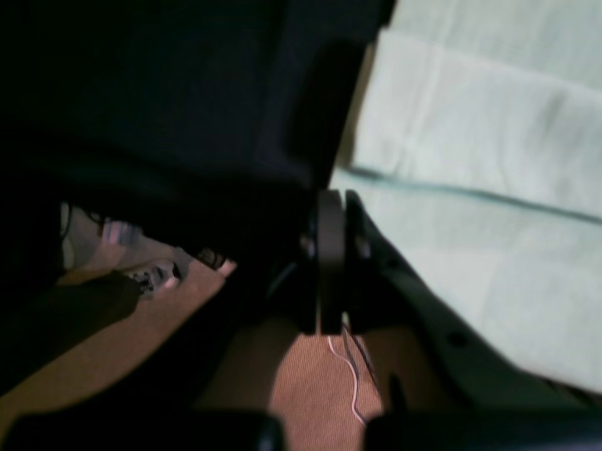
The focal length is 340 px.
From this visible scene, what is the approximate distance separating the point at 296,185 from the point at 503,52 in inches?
3.37

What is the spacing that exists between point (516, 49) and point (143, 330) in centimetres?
104.9

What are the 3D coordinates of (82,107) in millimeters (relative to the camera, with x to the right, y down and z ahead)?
(-84, -46, 138)

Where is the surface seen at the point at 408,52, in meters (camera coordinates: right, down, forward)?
(0.036, -0.057, 0.111)

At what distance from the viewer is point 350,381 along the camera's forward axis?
0.88 metres

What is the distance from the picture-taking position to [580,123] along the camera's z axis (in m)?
0.11

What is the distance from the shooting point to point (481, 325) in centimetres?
12.8

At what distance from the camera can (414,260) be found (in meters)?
0.12

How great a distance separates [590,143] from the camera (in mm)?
108

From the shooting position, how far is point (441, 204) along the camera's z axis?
119mm

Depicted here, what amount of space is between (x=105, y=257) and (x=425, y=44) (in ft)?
3.27

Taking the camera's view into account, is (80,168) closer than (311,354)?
Yes

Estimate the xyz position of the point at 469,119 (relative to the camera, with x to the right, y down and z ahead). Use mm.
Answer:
(58, -37, 113)

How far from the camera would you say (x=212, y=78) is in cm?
12.9

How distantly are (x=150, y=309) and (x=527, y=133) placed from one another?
999mm

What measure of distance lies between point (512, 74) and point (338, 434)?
40.03 inches

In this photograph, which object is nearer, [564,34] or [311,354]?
[564,34]

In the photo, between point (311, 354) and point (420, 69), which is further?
point (311, 354)

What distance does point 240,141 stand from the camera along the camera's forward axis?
0.430ft

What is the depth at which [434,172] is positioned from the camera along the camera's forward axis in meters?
0.12
